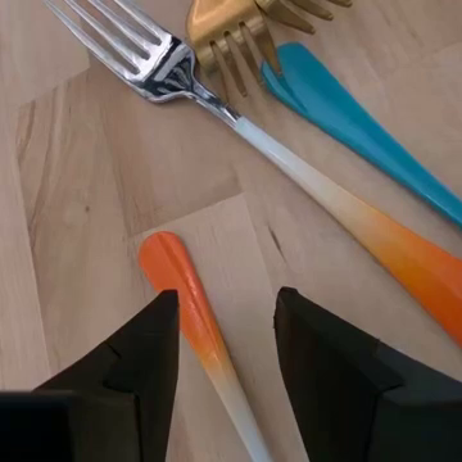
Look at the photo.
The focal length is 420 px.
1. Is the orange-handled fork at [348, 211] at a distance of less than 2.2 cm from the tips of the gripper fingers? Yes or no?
No
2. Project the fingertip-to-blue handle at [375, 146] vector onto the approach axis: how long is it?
3.0 cm
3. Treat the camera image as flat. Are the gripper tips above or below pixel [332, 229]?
Below
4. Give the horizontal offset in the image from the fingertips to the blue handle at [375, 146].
4.4 cm to the right
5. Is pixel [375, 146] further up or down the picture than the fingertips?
Up
